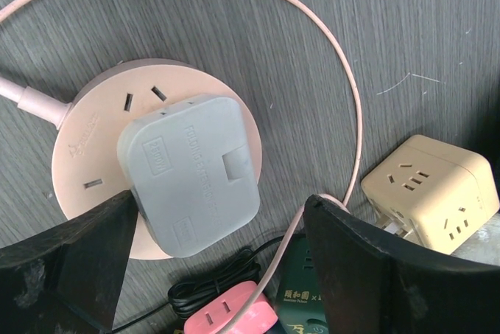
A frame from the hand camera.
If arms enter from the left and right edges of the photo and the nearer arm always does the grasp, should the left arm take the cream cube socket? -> no
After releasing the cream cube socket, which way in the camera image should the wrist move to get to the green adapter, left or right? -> left
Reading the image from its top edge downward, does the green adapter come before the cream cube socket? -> no
